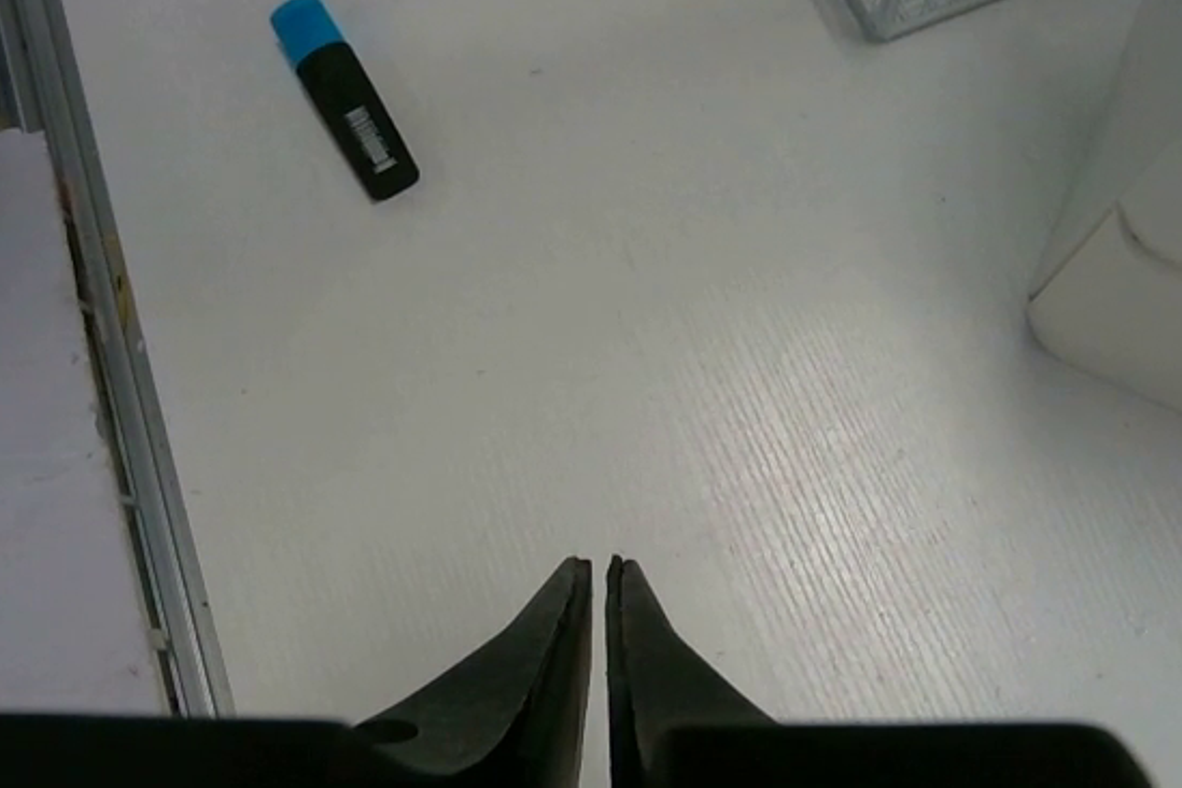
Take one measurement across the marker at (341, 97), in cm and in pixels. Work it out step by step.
True size ~ 2.7 cm
Endpoints: (317, 111), (370, 81)
Apparent size = sqrt((370 - 317)**2 + (111 - 81)**2) = 61 px
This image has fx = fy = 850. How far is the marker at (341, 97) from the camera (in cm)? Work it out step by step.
Depth = focal length * true size / apparent size = 850 * 2.7 / 61 = 37.6 cm
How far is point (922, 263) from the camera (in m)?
0.347
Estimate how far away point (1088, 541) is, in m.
0.318
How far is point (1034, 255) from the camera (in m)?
0.344
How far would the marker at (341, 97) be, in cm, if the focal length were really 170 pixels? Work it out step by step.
Depth = focal length * true size / apparent size = 170 * 2.7 / 61 = 7.5 cm
